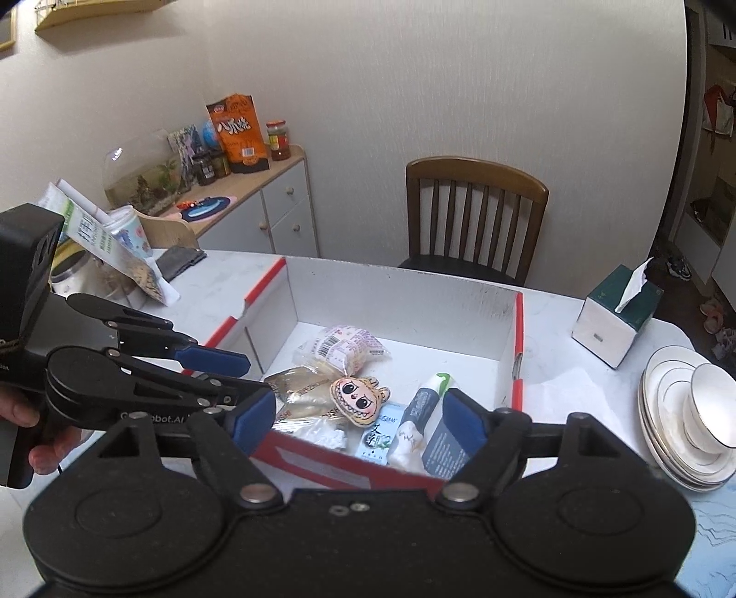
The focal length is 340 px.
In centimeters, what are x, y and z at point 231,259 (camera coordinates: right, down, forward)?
(-25.0, -10.6, 62.3)

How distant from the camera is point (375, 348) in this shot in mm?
392

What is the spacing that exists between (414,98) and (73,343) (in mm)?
1060

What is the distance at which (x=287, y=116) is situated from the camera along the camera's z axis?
1025 millimetres

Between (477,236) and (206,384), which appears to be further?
(477,236)

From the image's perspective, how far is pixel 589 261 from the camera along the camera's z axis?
1.040 m

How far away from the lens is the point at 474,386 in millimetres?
372

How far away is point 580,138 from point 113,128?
1.361m

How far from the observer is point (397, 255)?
1.283m

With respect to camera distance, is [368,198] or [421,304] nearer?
[421,304]

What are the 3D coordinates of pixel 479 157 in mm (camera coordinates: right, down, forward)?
(374, -492, 953)

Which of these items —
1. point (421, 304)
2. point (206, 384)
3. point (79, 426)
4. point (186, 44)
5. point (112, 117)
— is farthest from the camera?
point (186, 44)

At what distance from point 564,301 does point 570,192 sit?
689 mm

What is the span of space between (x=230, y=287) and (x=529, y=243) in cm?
86.4

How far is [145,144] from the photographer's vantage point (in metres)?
0.733

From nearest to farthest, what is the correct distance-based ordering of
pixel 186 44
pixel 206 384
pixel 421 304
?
1. pixel 206 384
2. pixel 421 304
3. pixel 186 44

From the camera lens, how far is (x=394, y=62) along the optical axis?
825 mm

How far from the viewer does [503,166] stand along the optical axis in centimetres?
89.3

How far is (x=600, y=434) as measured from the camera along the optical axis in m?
0.071

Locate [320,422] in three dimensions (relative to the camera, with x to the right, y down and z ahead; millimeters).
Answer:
(-37, 100, 305)

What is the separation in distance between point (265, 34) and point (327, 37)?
229mm

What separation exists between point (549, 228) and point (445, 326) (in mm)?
892

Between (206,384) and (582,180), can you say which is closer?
(206,384)
